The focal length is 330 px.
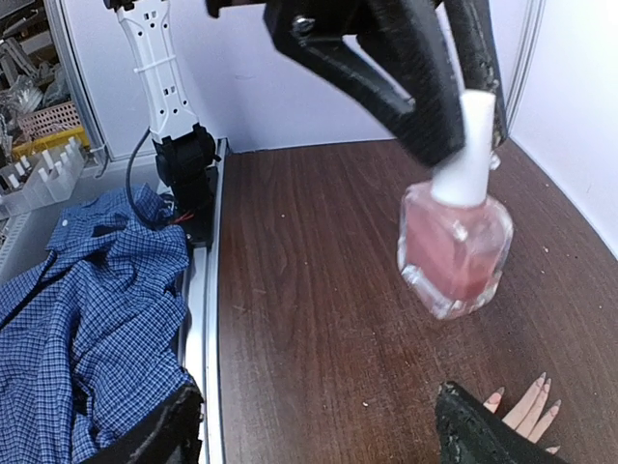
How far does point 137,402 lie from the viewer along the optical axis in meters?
0.293

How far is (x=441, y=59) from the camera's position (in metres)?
0.065

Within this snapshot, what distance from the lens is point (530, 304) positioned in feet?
1.288

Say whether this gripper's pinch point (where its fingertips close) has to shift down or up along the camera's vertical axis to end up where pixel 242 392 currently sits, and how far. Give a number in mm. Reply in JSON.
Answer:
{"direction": "down", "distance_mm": 124}

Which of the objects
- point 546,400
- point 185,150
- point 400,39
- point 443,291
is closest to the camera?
point 400,39

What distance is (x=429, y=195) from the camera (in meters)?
0.090

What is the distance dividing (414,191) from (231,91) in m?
0.617

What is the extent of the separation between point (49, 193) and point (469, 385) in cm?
81.3

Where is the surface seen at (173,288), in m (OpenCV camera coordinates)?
(-0.185, 0.077, 0.402)

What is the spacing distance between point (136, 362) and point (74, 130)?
63.1cm

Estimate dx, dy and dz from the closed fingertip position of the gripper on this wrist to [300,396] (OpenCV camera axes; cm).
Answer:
(-1.5, 12.6, 23.2)

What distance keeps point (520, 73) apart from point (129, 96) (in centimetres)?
91.4

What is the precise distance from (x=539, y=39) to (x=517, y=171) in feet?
1.140

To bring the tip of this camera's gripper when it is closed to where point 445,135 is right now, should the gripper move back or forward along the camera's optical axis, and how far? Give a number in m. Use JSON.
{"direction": "back", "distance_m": 0.021}

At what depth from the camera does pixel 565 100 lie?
54.3cm

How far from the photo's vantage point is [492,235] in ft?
0.257

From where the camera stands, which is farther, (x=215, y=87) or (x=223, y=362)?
(x=215, y=87)

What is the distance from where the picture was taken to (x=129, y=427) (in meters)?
0.274

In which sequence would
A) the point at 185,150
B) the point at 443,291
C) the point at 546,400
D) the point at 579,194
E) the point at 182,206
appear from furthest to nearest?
the point at 579,194 → the point at 182,206 → the point at 185,150 → the point at 546,400 → the point at 443,291

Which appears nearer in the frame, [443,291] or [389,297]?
[443,291]

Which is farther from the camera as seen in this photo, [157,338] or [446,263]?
[157,338]

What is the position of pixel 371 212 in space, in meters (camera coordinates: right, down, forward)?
(0.093, -0.029, 0.525)

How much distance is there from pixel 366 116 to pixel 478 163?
2.221 feet

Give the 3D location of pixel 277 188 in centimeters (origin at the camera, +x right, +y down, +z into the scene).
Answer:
(-6.3, -7.3, 57.1)

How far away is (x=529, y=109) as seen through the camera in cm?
66.4

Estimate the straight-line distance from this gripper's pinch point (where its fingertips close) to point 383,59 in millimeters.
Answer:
117

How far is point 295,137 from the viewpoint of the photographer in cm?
71.4
